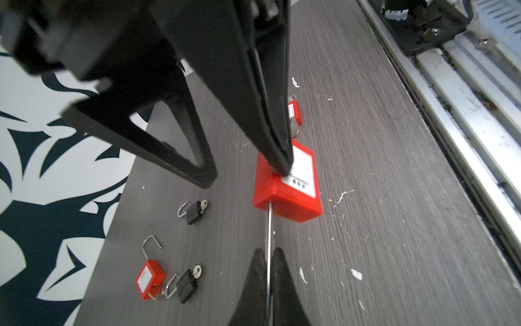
1. Which way along the left-right axis of the frame is the hand from the red padlock seen at (149, 281)?
right
2. Is my hand over to the left of the black padlock seen at (187, 283)?
Nope.
3. Is advancing the gripper 44 mm enough to take its fingertips past the black padlock seen at (187, 283)?
Nope.
